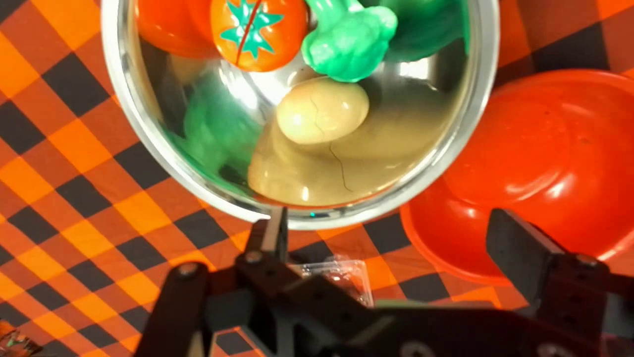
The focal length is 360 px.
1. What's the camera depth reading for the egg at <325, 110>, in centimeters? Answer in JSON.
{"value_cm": 23.6}
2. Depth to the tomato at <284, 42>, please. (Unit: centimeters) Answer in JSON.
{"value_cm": 22.1}
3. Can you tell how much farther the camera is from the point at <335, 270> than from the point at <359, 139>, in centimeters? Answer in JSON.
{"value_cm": 11.6}
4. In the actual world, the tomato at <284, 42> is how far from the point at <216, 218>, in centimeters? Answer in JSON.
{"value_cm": 18.7}
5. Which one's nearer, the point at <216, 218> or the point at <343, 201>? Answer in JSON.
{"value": "point at <343, 201>"}
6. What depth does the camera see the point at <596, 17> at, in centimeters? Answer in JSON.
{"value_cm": 22.2}
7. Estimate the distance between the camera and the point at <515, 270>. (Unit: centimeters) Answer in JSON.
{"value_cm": 13.9}
